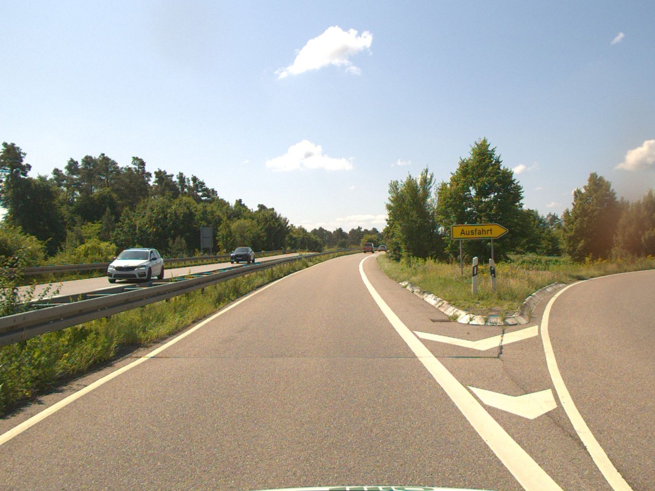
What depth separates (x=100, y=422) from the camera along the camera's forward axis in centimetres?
598

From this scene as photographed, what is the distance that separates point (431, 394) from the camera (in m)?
7.01

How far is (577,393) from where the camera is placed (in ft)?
23.4

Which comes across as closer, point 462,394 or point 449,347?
point 462,394

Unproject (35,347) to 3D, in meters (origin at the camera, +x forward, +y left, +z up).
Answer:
(8.18, 3.56, -1.19)

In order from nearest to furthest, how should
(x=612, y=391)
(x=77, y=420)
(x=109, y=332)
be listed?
(x=77, y=420)
(x=612, y=391)
(x=109, y=332)

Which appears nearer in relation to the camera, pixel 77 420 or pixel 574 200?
pixel 77 420

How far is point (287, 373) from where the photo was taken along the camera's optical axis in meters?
8.32

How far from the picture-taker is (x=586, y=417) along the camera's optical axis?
6215 mm

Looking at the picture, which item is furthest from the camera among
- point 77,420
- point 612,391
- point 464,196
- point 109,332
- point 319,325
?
point 464,196

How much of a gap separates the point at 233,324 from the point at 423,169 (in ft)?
107

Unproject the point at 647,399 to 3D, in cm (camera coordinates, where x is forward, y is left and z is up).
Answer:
(683, -334, -154)

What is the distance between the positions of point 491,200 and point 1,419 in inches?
1167

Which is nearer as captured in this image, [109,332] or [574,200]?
[109,332]

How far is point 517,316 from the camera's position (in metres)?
13.4

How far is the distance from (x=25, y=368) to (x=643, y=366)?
756 cm

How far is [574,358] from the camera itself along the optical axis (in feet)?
30.6

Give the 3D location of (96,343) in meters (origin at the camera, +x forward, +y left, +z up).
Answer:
(8.77, 3.03, -1.23)

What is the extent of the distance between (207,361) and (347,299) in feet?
35.6

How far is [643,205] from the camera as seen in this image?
186 feet

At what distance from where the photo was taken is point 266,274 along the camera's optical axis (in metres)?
30.9

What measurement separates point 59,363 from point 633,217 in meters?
58.0

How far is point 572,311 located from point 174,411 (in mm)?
11768
